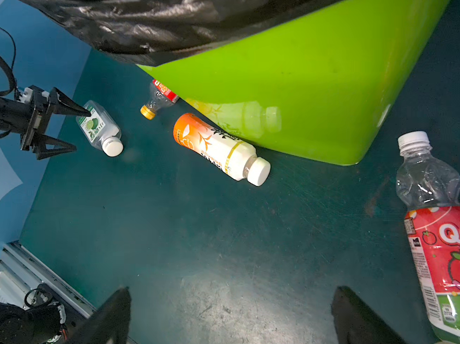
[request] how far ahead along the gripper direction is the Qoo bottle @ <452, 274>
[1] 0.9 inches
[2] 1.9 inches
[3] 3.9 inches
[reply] 3
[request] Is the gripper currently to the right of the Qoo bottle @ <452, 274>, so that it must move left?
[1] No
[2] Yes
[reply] 1
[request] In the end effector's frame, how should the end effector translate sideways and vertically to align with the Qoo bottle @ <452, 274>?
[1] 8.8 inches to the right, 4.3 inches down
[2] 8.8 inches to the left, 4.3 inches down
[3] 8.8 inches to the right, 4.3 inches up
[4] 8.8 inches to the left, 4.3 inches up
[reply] 1
